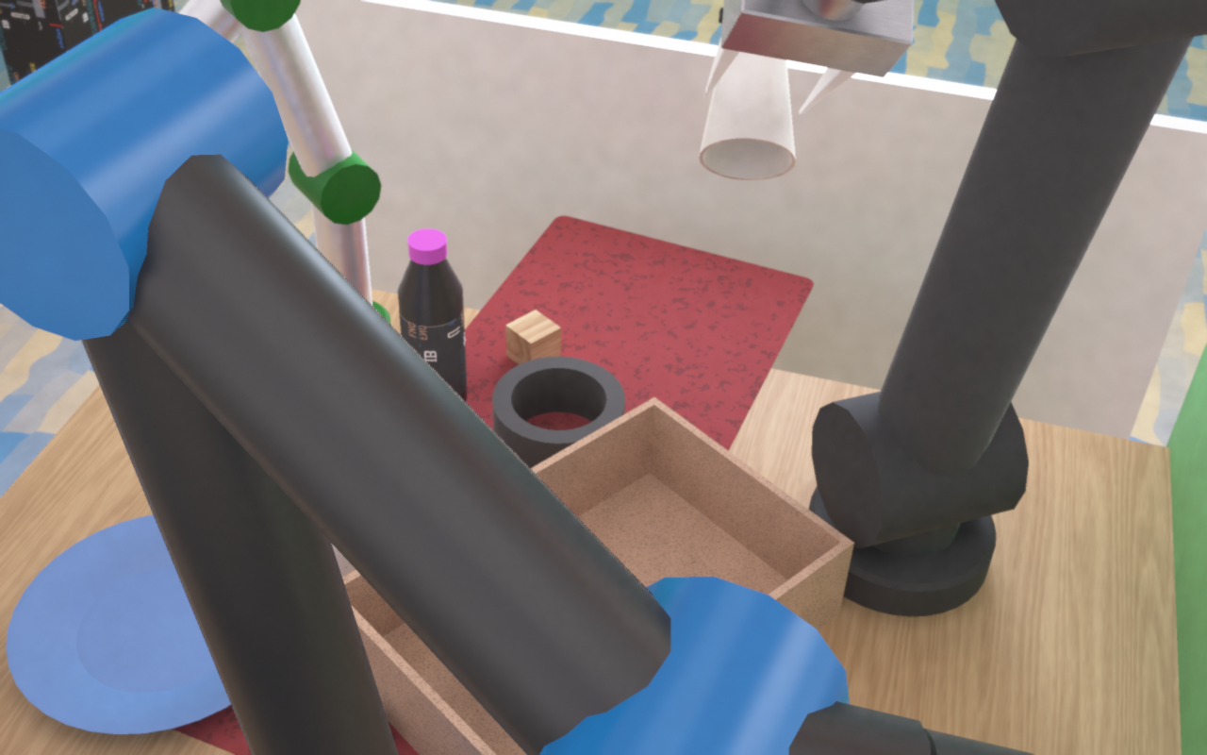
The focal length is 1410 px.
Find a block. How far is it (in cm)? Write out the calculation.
Pixel: (533, 338)
Endpoints: (506, 336), (560, 336)
Size in pixels = 560 − 506 = 54 px
True size ≈ 4.6 cm
Depth = focal length × true size / size in pixels = 1410 × 4.6 / 54 = 120.1 cm
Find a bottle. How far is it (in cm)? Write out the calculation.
Pixel: (434, 308)
Endpoints: (400, 317), (463, 313)
Size in pixels = √((463 − 400)² + (317 − 313)²) = 63 px
True size ≈ 4.9 cm
Depth = focal length × true size / size in pixels = 1410 × 4.9 / 63 = 109.7 cm
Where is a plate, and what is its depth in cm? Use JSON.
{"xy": [113, 638], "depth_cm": 97.9}
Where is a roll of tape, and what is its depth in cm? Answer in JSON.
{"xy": [553, 394], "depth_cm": 116.8}
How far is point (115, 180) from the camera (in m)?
0.445
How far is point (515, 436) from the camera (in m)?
1.091
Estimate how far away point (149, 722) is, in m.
0.913
